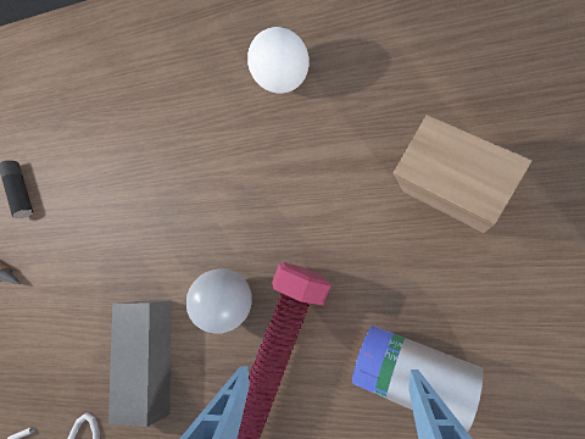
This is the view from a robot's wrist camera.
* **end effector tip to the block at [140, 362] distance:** 162 mm
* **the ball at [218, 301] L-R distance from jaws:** Left: 65 mm
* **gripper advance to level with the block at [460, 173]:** 57 mm
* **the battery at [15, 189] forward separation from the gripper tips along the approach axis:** 182 mm
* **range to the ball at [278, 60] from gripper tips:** 180 mm
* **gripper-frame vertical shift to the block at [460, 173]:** Up: 69 mm
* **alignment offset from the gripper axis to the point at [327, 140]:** Left: 3 mm, up: 73 mm
